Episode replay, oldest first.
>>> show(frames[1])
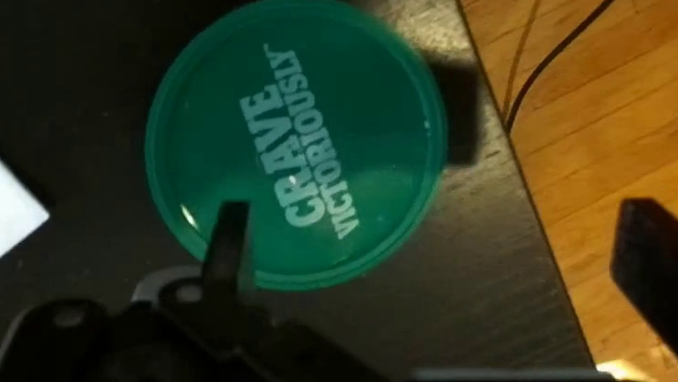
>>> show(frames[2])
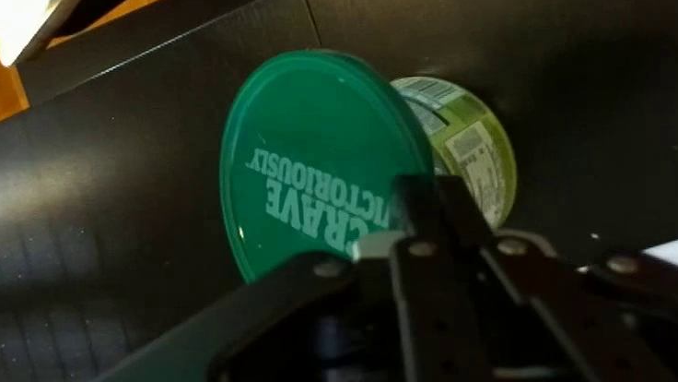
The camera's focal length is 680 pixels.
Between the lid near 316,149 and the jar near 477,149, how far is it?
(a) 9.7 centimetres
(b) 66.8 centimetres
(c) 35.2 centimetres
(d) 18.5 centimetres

(a)

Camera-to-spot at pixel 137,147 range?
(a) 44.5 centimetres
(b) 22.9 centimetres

(a)

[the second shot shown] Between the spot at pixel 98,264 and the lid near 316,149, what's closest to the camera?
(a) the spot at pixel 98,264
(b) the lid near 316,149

(b)

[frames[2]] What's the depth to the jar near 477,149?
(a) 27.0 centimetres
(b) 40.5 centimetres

(a)

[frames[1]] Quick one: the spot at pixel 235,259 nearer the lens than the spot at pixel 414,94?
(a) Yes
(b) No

(a)

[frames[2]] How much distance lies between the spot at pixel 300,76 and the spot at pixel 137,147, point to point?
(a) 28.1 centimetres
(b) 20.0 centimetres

(a)

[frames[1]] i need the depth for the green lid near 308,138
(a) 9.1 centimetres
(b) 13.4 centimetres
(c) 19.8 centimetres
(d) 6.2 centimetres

(c)

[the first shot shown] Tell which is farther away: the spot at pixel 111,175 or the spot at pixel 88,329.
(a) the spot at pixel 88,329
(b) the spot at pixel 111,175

(b)

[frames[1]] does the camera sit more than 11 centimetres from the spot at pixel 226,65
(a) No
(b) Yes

(b)

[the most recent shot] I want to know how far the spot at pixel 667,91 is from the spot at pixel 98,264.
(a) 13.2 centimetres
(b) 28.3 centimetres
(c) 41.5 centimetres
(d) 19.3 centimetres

(c)

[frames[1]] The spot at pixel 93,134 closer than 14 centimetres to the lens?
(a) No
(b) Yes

(a)

